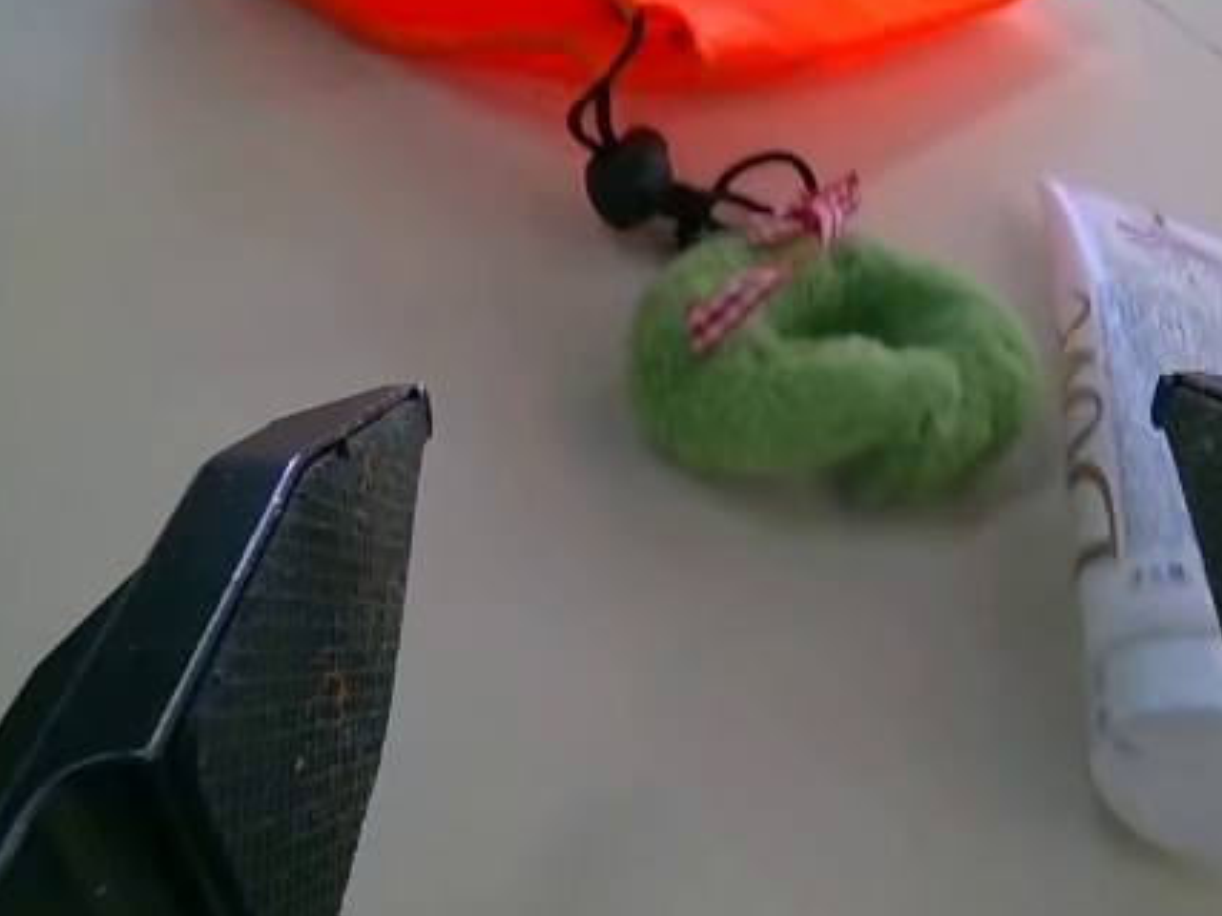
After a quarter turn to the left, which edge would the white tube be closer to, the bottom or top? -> top
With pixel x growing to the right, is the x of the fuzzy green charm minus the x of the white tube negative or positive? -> negative
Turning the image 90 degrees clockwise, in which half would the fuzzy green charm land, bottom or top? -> bottom
